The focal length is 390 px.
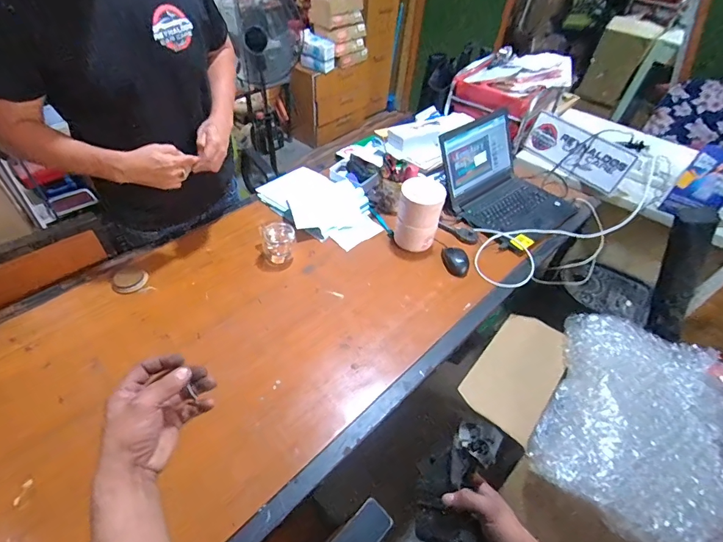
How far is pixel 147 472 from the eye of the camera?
1.236 ft

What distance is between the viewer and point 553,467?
0.811 meters

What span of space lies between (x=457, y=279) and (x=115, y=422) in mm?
860

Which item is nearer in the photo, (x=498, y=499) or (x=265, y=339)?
(x=498, y=499)

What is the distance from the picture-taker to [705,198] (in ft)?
4.377

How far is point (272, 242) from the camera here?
1027mm

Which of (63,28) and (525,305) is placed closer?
(63,28)

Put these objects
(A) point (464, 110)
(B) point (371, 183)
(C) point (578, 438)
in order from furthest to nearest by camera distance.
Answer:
(A) point (464, 110) > (B) point (371, 183) > (C) point (578, 438)

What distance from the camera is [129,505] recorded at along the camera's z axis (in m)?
0.340

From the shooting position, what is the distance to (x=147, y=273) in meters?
0.985

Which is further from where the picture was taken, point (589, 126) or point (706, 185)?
point (589, 126)

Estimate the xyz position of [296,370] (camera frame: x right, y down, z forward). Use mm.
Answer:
(-142, 215, 815)

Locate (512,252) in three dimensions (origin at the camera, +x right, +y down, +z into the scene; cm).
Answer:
(43.4, -4.8, 115.0)

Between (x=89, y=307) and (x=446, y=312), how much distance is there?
0.876m

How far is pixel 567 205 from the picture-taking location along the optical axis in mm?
1330

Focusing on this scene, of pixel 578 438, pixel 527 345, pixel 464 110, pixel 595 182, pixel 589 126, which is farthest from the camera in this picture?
pixel 589 126

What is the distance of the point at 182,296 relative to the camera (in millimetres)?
953

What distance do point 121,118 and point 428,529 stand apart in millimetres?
1001

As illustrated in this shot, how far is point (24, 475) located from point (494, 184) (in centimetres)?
140.9

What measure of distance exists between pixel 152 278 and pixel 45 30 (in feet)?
1.786

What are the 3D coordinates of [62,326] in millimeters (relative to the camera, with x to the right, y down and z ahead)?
(-698, 131, 865)

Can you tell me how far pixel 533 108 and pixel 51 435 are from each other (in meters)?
1.748

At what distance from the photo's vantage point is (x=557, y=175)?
59.06 inches
